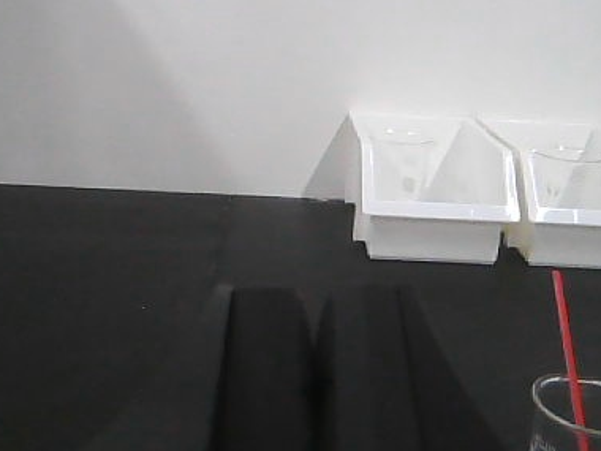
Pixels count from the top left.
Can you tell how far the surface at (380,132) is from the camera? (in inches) 36.3 inches
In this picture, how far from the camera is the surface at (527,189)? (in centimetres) 76.3 centimetres
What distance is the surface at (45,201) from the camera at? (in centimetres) 89.5 centimetres
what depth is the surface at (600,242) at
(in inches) 30.6 inches
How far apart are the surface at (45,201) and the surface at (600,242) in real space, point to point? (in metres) 0.600 metres
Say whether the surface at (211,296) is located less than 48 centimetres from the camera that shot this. No
